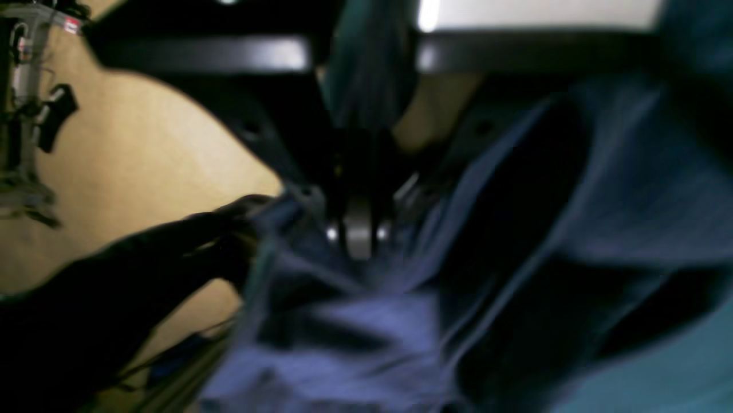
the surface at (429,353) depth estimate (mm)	171
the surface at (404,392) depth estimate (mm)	185
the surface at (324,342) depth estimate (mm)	177
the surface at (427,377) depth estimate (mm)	178
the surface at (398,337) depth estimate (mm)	170
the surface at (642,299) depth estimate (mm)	133
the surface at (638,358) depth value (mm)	153
